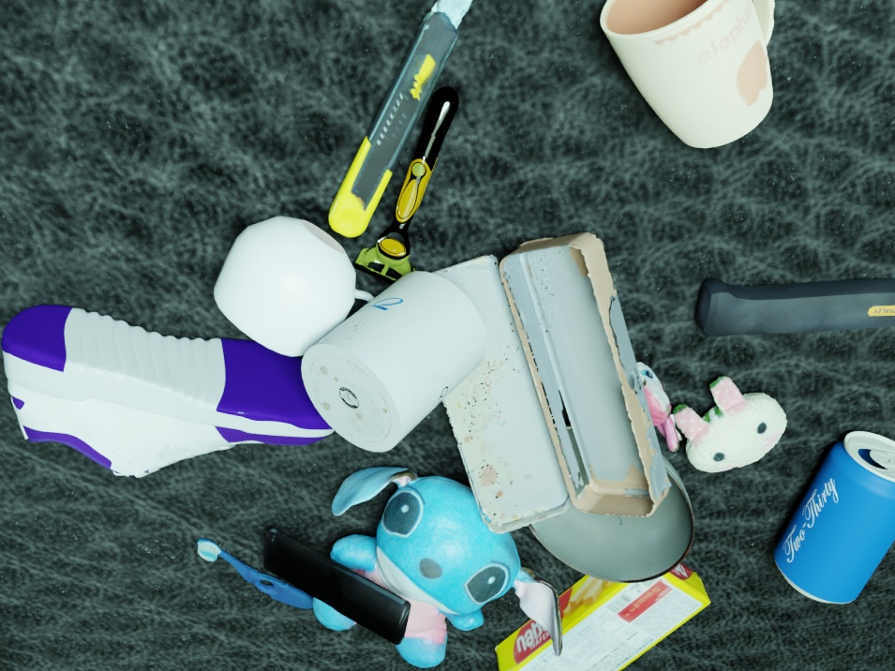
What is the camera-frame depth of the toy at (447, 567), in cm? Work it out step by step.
Edge pixels: (412, 472), (558, 653)
Physical size across the view: about 20.0 cm
Size in the image = sqrt((558 - 412)^2 + (653 - 472)^2) = 233 px
Focal length: about 860 px
Distance from the camera = focal length * physical size / size in the image = 860 * 20.0 / 233 = 73.8 cm
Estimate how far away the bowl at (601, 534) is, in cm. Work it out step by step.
Edge pixels: (547, 550), (681, 479)
Physical size across the view: about 12.6 cm
Size in the image = sqrt((681 - 547)^2 + (550 - 479)^2) = 152 px
Distance from the camera = focal length * physical size / size in the image = 860 * 12.6 / 152 = 71.3 cm
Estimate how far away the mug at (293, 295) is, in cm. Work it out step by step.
Edge pixels: (232, 324), (337, 241)
Physical size across the view: about 9.3 cm
Size in the image = sqrt((337 - 232)^2 + (324 - 241)^2) = 134 px
Distance from the camera = focal length * physical size / size in the image = 860 * 9.3 / 134 = 59.7 cm
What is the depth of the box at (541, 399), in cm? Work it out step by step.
Edge pixels: (538, 238), (616, 515)
Physical size across the view: about 21.4 cm
Size in the image = sqrt((616 - 538)^2 + (515 - 238)^2) = 288 px
Distance from the camera = focal length * physical size / size in the image = 860 * 21.4 / 288 = 63.9 cm
